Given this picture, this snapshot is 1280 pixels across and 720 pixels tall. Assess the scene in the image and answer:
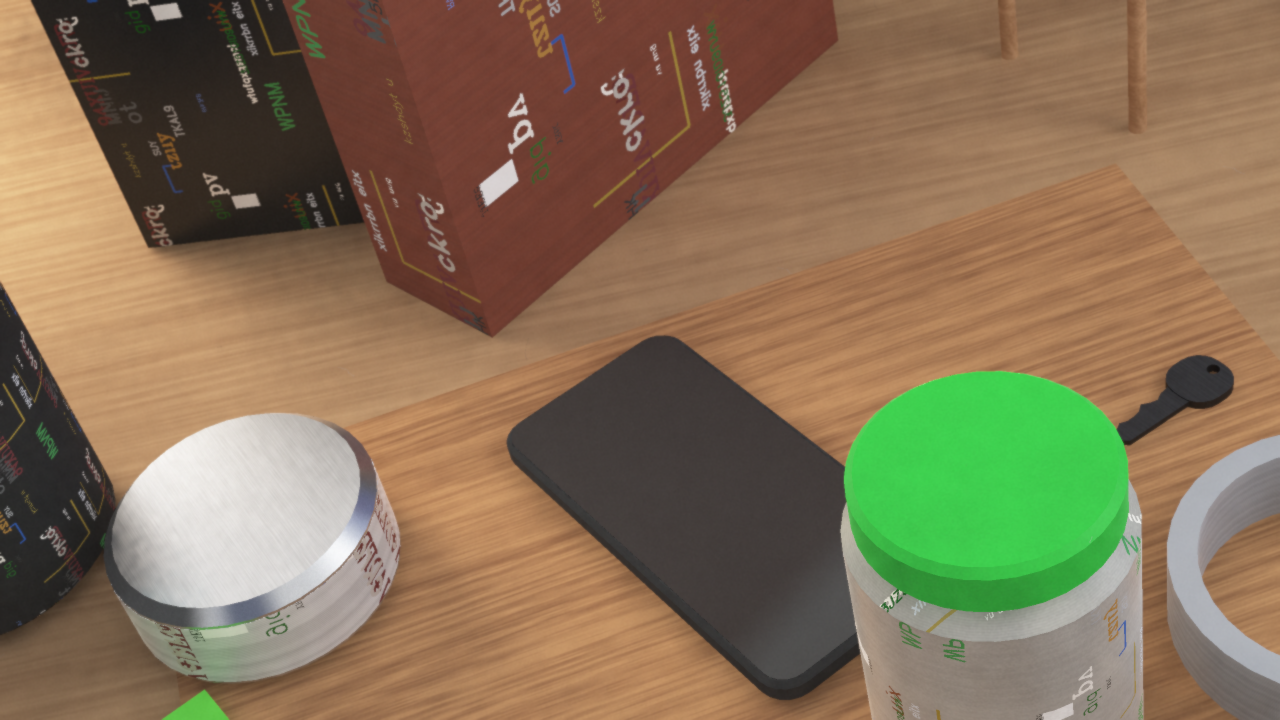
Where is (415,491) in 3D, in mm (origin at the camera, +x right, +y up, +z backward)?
(-72, -42, -622)

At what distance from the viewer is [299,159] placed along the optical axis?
70.7 centimetres

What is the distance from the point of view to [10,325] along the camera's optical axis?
0.57 metres

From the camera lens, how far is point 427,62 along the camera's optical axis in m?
0.60

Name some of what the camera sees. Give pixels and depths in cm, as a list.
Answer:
- can (253, 547): 56.8 cm
- phone (705, 507): 58.3 cm

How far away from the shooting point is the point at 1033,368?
61.0 cm

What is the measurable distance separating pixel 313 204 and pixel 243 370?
0.08 metres

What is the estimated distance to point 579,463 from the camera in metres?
0.61

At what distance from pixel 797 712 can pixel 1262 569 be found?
0.445 ft

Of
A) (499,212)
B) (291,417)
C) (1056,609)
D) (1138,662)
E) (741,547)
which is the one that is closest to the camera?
(1056,609)

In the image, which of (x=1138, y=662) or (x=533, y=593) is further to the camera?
(x=533, y=593)

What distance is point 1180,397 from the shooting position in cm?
58.7

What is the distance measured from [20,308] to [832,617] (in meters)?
0.35

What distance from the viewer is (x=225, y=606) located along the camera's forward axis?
55.4 centimetres

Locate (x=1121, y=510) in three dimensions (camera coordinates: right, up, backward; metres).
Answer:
(0.106, -0.033, -0.426)

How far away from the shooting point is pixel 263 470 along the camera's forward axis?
1.938 feet

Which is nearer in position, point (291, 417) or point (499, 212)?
point (291, 417)

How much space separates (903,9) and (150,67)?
0.29 m
